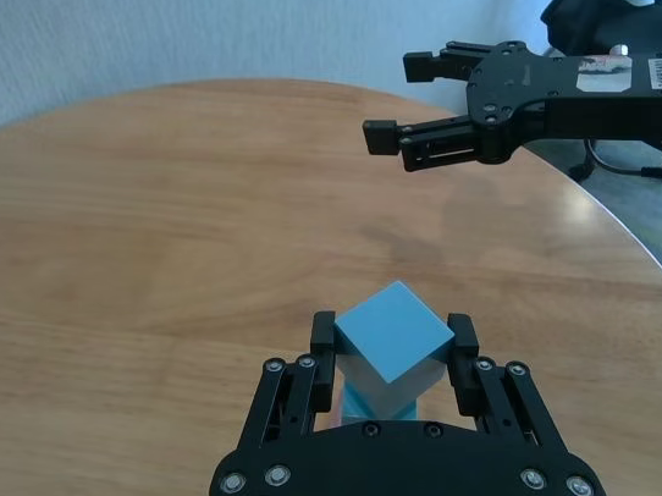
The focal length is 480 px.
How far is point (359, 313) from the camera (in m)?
0.169
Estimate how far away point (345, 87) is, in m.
0.487
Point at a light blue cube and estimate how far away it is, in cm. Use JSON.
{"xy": [393, 341], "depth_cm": 16.0}
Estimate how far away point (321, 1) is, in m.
0.714
